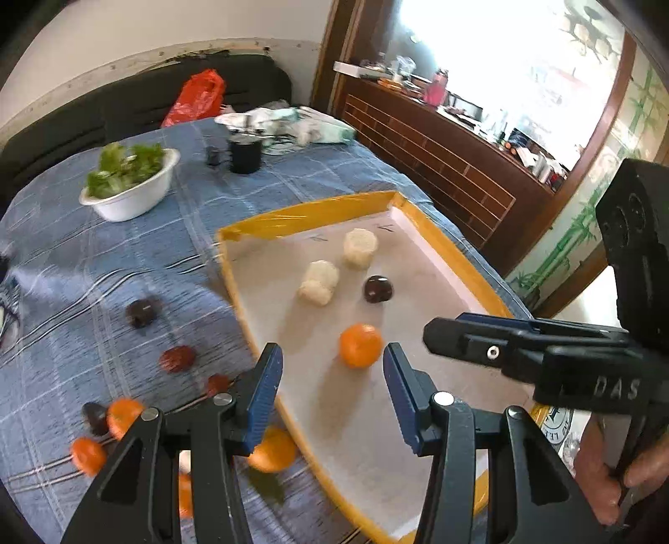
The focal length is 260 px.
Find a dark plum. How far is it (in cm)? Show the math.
Pixel: (377, 289)
Endpoints: (378, 275), (378, 303)
Span in pixels = 303 − 275 = 28 px
Actual span ≈ 2.7 cm
Depth = focal length × actual span / span in pixels = 260 × 2.7 / 28 = 25.1 cm
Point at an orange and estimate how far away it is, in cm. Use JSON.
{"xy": [361, 345], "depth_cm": 19.7}
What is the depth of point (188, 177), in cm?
32.5
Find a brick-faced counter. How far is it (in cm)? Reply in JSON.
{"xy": [439, 155], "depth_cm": 82.9}
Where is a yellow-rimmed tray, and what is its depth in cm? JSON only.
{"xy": [301, 216], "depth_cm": 27.2}
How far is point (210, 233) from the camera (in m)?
0.271
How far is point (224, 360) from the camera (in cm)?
19.6
